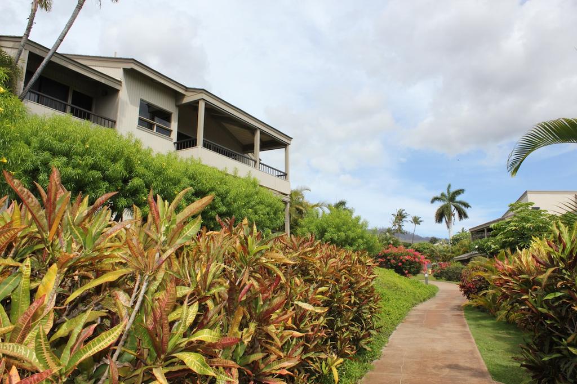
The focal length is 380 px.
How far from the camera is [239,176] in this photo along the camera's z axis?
664 inches

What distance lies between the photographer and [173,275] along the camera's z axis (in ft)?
5.43

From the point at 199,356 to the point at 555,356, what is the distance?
4.13 metres

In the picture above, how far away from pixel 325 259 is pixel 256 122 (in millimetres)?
16493

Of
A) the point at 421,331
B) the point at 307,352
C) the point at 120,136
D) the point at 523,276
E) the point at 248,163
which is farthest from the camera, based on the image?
the point at 248,163

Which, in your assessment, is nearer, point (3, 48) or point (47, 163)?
point (47, 163)

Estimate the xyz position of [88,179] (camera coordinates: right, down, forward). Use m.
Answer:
(-5.20, -0.31, 9.74)

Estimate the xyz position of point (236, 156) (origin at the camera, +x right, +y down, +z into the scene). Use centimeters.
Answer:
(-310, -215, 2253)

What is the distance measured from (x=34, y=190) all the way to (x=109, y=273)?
31.5ft

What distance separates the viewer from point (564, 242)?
3.91 m

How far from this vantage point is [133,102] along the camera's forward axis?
51.7 feet

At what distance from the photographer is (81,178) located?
378 inches

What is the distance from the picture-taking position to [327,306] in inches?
182

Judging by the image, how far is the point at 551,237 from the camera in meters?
4.66

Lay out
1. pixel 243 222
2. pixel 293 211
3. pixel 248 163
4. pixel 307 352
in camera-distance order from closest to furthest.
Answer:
1. pixel 243 222
2. pixel 307 352
3. pixel 248 163
4. pixel 293 211

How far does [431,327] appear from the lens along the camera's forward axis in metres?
9.27

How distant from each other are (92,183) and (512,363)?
1012cm

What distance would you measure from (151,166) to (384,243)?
112 ft

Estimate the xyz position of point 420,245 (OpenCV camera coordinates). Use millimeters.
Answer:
(19819, 8021, 56531)

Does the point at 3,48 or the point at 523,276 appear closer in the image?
the point at 523,276

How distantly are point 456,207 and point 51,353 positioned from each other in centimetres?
6956

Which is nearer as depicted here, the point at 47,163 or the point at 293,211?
the point at 47,163

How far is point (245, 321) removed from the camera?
2.38 meters
